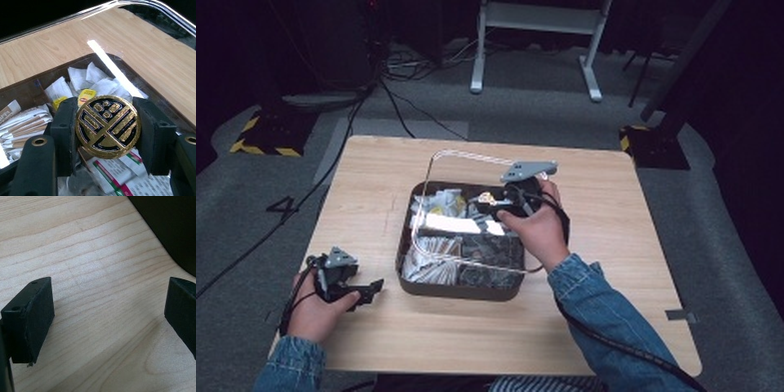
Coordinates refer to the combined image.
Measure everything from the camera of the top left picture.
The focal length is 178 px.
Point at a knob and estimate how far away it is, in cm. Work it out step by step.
Position in the image: (107, 125)
Edges: (108, 96), (108, 158)
Size in pixels = 158 - 96 = 62 px
Physical size ≈ 3.3 cm
Depth = focal length · physical size / size in pixels = 178 · 3.3 / 62 = 9.5 cm
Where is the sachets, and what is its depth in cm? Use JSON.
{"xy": [23, 122], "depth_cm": 23.3}
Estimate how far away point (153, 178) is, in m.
0.178
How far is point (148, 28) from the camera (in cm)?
44.3
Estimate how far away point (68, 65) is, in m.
0.271
